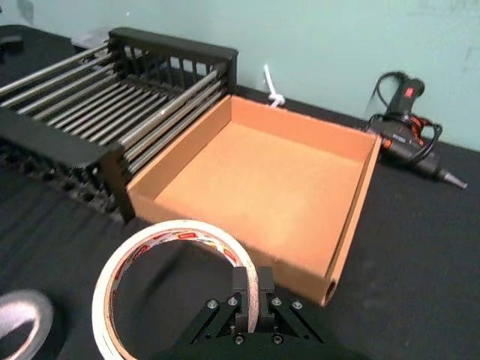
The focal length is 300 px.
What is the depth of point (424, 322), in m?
0.226
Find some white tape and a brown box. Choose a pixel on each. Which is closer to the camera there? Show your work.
White tape: at (190, 230), depth ≈ 19.5 cm
Brown box: at (277, 176), depth ≈ 34.0 cm
Compare the depths: 19.5 < 34.0
Closer: white tape
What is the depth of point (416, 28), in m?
0.339
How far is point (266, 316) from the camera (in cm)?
15.2
